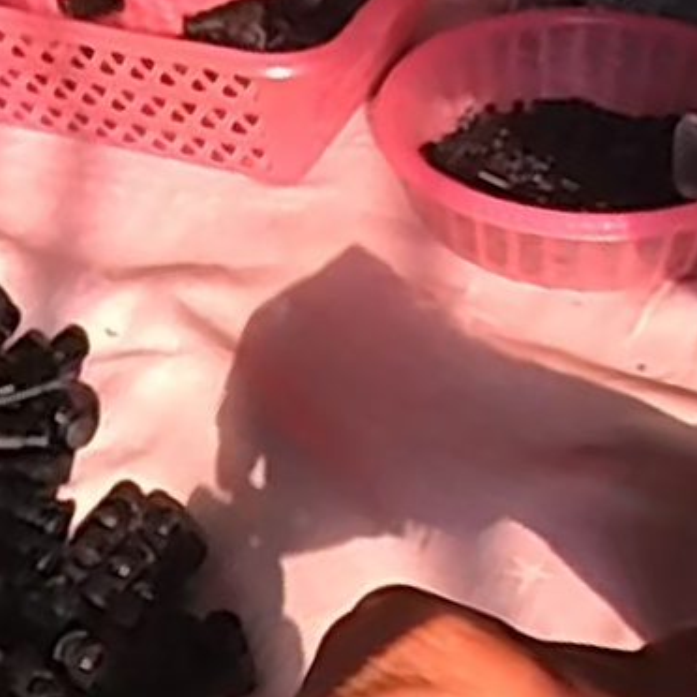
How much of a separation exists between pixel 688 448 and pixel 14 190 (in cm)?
31.9

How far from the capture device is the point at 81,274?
556 millimetres

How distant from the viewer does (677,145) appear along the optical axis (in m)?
0.589

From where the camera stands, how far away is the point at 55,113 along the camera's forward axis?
0.625 m

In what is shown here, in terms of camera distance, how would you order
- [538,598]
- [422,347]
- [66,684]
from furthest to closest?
[422,347], [538,598], [66,684]

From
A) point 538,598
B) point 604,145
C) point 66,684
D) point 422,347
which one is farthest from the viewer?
point 604,145

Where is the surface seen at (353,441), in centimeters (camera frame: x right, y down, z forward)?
(0.2, 3.3, 48.1)

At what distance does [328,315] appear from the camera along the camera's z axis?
0.527 m

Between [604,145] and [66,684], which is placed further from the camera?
[604,145]

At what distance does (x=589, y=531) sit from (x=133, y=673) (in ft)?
0.512

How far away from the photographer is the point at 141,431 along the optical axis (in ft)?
1.598

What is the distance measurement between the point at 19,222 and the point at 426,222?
0.174 meters

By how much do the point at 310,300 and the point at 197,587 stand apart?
140 millimetres

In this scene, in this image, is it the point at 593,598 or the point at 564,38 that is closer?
the point at 593,598

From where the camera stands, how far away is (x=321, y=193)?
1.973ft

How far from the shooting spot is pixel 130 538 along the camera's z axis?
1.461 ft

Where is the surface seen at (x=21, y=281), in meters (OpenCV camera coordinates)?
(-0.131, -0.026, 0.555)

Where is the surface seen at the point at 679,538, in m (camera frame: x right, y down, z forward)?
(0.109, 0.063, 0.452)

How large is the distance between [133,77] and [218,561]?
23.5cm

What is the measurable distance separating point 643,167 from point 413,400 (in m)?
0.166

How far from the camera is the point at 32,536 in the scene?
17.49 inches

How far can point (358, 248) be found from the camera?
1.853 ft
